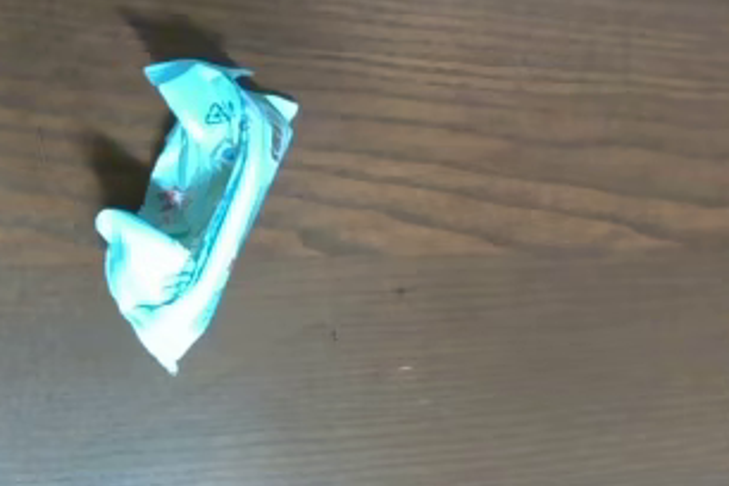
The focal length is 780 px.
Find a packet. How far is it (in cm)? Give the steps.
Location: (172, 244)
Endpoints: (124, 316), (234, 70)
Span in the image = √((234 − 124)² + (316 − 70)²) = 269 px
Physical span ≈ 10.4 cm
Distance from the camera = focal length × physical span / span in the image = 780 × 10.4 / 269 = 30.2 cm
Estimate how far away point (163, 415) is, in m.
0.329
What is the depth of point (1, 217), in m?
0.313
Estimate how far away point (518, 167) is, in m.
0.378
